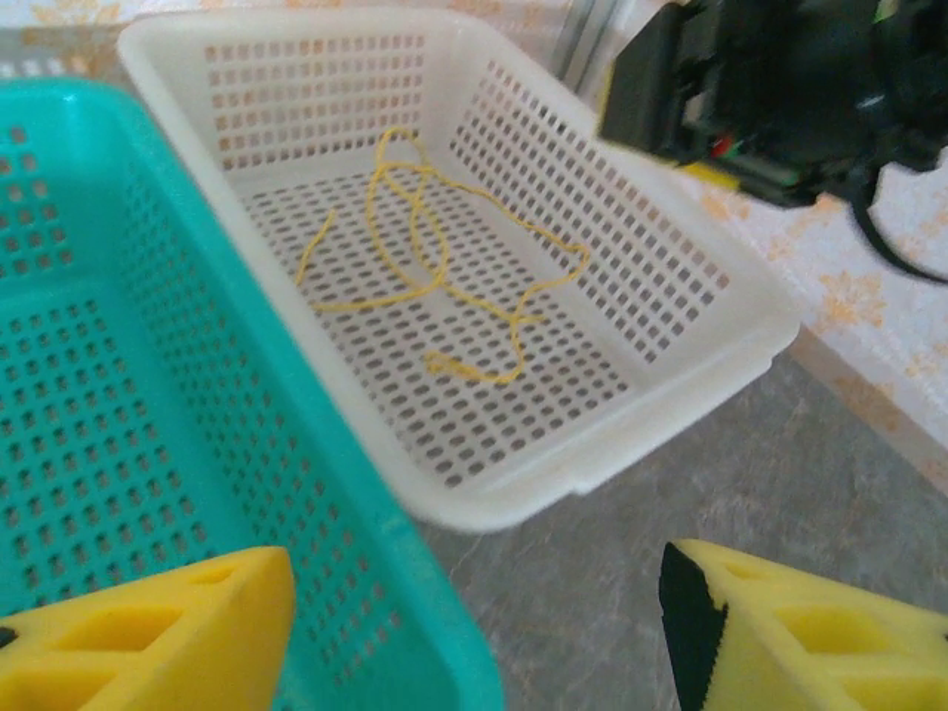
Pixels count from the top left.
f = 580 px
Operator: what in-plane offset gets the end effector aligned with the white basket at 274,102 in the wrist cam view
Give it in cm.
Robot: 13.8 cm left, 5.6 cm up
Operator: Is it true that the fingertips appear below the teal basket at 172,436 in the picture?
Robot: yes
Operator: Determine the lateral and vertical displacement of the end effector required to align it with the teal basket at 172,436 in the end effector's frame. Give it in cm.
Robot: 15.2 cm left, 9.1 cm down
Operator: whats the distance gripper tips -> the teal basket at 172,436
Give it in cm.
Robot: 24.8 cm
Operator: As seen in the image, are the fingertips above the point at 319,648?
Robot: yes
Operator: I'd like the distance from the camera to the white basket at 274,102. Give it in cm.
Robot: 39.5 cm
